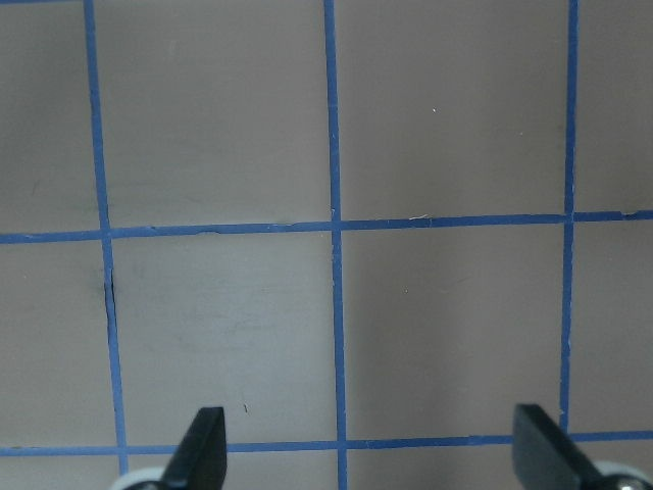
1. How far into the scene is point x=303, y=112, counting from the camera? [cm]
47.8cm
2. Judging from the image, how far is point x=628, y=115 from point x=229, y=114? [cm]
40.4cm
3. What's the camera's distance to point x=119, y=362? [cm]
50.4cm
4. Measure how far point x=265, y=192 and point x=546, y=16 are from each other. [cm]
33.0cm
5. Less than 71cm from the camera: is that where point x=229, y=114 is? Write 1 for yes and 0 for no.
1
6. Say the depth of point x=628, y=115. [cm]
47.6cm
